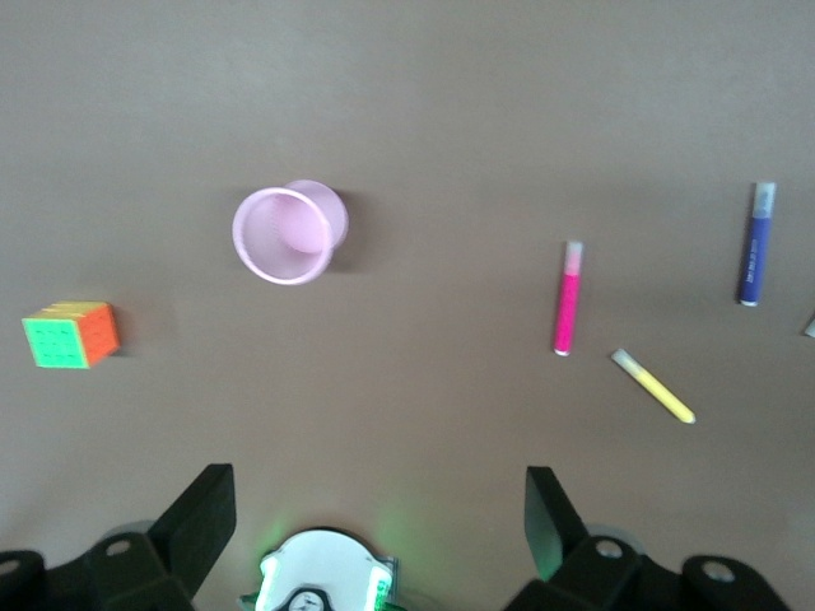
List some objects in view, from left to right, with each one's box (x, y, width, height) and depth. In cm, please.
- rubik's cube: [23, 302, 97, 66]; 54.6 cm
- pink plastic cup: [233, 179, 115, 106]; 54.6 cm
- pink marker: [554, 242, 29, 114]; 54.1 cm
- yellow marker: [611, 349, 84, 75]; 57.6 cm
- blue marker: [740, 182, 37, 125]; 50.6 cm

